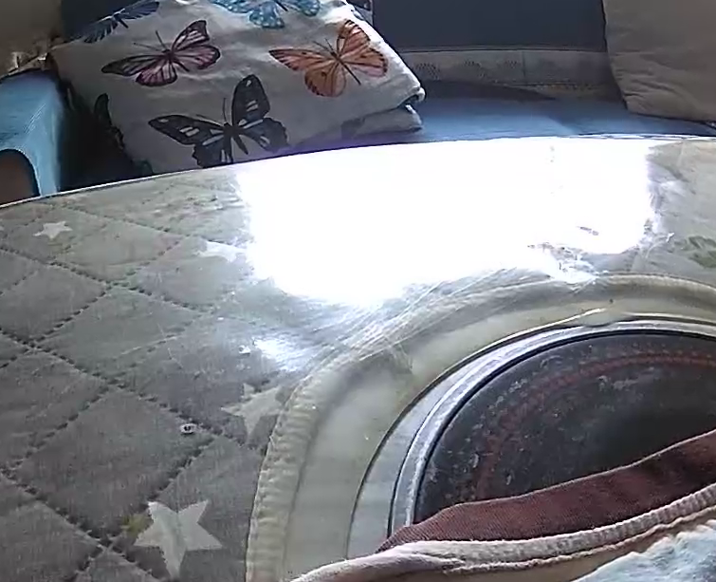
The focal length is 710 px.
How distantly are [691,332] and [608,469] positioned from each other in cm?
10.3

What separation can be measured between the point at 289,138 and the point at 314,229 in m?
1.007

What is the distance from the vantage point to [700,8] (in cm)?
171.3

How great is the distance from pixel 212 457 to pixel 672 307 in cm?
21.5

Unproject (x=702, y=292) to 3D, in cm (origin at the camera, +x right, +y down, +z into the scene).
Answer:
(16.4, -0.6, 31.1)

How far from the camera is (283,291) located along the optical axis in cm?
30.5

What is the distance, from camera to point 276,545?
189mm

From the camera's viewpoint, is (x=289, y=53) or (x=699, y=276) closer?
(x=699, y=276)

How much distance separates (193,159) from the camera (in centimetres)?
125.2

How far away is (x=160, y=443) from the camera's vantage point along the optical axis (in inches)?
8.85

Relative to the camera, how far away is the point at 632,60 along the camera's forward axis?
5.831 feet

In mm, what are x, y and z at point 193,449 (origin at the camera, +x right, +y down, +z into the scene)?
(-54, 51, 223)

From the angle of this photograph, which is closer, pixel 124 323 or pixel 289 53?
pixel 124 323

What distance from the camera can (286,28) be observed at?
53.99 inches

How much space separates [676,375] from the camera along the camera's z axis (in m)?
0.262

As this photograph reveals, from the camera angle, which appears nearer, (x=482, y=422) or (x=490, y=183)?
(x=482, y=422)

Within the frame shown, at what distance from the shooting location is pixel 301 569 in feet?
0.599

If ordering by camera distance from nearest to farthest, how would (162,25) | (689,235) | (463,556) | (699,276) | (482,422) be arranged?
(463,556)
(482,422)
(699,276)
(689,235)
(162,25)

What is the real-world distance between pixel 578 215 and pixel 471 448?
19.5 centimetres

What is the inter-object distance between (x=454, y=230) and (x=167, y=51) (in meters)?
1.124

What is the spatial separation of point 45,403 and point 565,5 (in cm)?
184.2

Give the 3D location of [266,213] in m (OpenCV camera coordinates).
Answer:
(-0.048, -0.042, 0.376)

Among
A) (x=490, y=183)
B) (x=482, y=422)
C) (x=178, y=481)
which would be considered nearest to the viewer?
(x=178, y=481)
